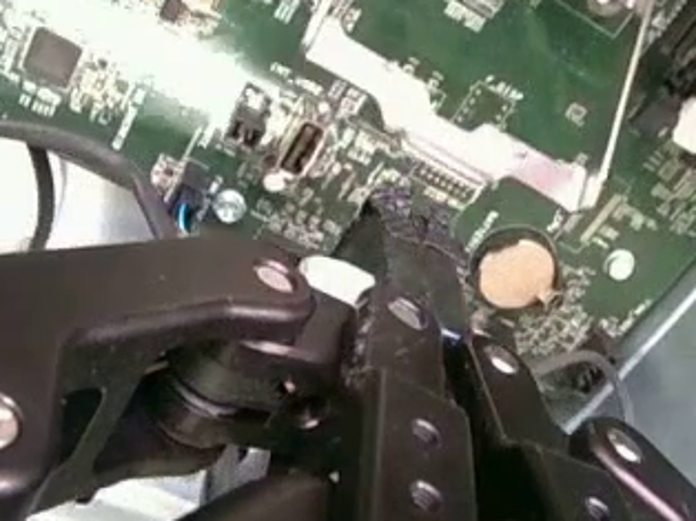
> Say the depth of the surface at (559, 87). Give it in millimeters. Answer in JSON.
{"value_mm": 205}
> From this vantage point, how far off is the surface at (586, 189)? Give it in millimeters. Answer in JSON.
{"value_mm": 218}
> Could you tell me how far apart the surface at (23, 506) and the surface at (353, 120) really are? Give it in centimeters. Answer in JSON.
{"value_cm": 15.4}
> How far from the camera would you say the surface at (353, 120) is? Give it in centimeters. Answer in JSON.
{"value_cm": 20.9}
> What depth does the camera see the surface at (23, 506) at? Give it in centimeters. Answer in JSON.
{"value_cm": 6.7}
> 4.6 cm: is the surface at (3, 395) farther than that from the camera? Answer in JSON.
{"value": true}
